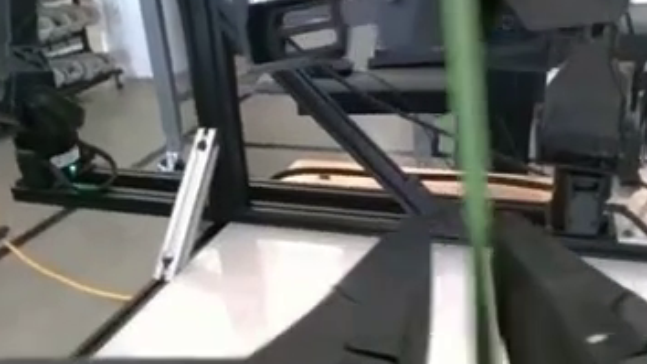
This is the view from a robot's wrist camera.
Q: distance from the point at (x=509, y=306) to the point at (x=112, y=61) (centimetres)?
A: 439.9 cm
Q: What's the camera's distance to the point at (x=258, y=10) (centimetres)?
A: 19.7 cm
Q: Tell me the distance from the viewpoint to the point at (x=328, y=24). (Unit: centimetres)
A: 20.4 cm
